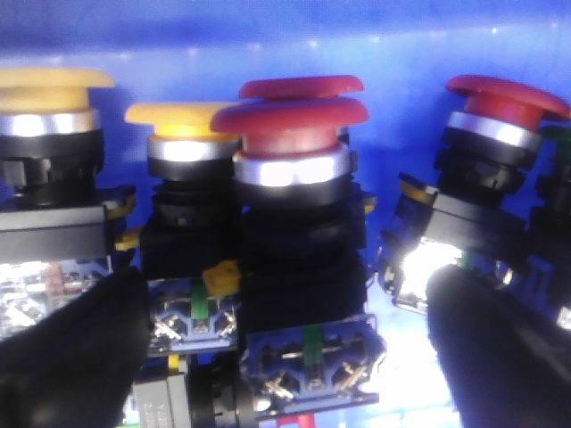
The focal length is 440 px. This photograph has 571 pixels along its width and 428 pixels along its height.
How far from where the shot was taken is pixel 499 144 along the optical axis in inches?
5.29

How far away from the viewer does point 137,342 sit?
98 millimetres

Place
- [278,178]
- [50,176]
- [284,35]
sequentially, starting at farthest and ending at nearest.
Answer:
[284,35] > [50,176] > [278,178]

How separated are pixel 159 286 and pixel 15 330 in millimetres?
44

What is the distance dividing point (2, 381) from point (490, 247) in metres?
0.130

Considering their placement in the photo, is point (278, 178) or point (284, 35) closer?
point (278, 178)

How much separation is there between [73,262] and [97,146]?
35mm

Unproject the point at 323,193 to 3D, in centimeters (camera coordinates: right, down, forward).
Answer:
(0.9, 0.0, 10.0)

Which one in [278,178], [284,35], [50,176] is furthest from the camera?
[284,35]

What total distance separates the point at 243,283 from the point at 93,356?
0.116ft

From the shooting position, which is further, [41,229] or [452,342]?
[41,229]

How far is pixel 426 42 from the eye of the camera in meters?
0.159

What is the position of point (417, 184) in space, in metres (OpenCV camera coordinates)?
(0.044, -0.003, 0.146)

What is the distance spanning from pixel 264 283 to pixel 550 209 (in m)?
0.093

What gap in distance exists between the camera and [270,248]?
0.104m

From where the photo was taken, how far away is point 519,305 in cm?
8.3

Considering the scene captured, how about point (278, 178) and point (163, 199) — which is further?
point (163, 199)

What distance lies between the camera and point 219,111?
103mm

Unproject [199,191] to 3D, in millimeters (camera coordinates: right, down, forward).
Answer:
(-26, -1, 129)

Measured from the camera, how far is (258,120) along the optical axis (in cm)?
9.6

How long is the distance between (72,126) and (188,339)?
0.072 meters

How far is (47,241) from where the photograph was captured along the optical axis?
12.5cm

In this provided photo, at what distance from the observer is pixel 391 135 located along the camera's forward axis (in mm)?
165
